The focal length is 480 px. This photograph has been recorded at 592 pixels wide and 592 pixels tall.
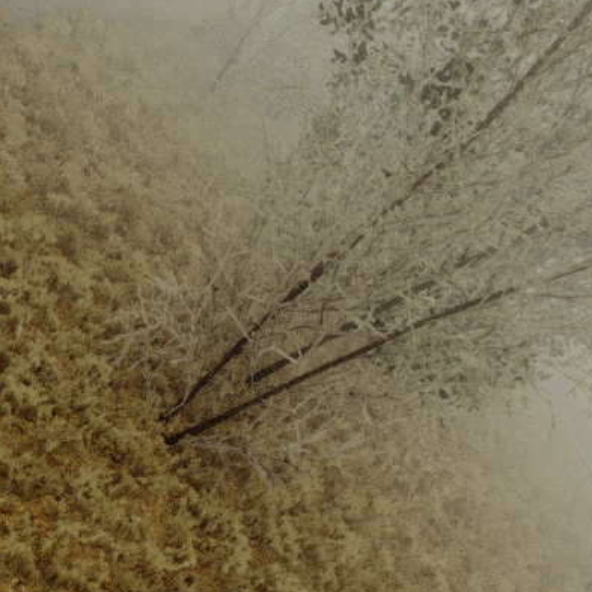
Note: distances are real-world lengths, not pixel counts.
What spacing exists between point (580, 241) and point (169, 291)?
584 cm

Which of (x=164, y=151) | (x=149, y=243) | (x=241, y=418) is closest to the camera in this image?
(x=241, y=418)

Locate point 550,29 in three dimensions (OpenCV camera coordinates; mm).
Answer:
(1839, -1918, 4037)

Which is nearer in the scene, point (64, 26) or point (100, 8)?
point (64, 26)

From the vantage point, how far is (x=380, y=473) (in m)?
9.50

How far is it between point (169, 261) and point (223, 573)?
5994 millimetres

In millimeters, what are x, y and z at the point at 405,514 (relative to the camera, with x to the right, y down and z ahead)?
(2141, 4328, 9264)

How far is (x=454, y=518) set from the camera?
34.0ft

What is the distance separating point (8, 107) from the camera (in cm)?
939

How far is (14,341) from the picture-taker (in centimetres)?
605

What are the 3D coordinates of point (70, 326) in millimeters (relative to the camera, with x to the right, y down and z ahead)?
(-3422, 467, 6969)

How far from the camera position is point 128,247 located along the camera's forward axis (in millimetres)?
8721

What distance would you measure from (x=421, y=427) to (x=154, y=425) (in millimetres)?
7567

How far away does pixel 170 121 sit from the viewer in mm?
15301

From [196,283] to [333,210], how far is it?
6009mm

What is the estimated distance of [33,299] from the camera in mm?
6415

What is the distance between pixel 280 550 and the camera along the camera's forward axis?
6294mm

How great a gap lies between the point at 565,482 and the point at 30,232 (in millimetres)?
19259

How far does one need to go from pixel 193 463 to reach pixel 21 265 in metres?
3.78

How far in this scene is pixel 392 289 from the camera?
5.01 m

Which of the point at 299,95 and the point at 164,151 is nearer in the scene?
the point at 164,151

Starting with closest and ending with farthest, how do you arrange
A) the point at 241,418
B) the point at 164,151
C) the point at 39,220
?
the point at 39,220 → the point at 241,418 → the point at 164,151

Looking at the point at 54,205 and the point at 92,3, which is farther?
the point at 92,3
